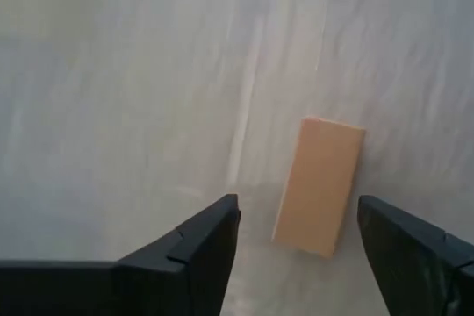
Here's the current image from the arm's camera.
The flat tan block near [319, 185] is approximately 2.8 cm in width.
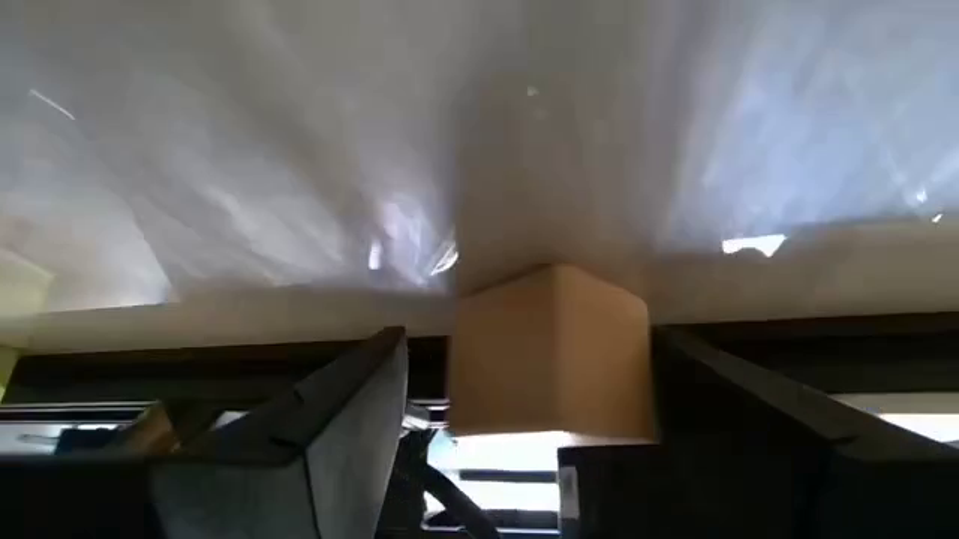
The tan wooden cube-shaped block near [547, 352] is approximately 2.8 cm in width.
